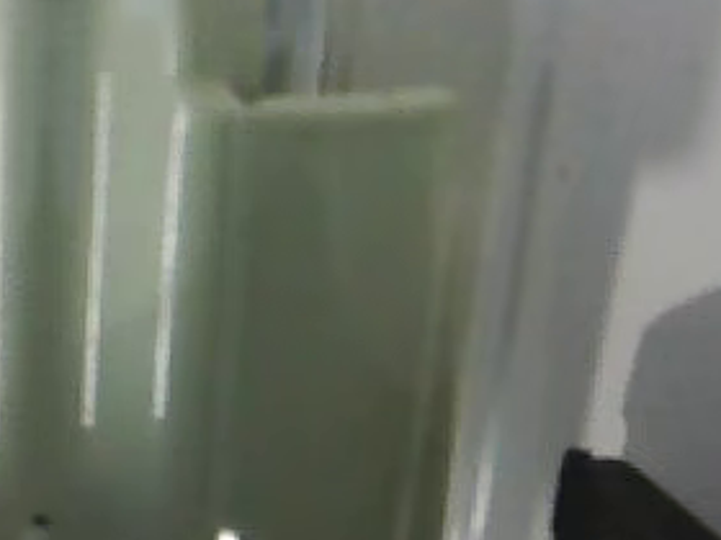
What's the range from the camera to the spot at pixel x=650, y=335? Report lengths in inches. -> Around 5.1 inches
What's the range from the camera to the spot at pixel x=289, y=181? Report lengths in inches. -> Around 3.4 inches
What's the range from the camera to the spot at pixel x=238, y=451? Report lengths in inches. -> Around 3.6 inches
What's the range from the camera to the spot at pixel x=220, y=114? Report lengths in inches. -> Around 3.3 inches
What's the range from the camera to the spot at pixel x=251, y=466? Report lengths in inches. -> Around 3.6 inches
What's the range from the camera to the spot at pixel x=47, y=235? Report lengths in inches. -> Around 3.7 inches
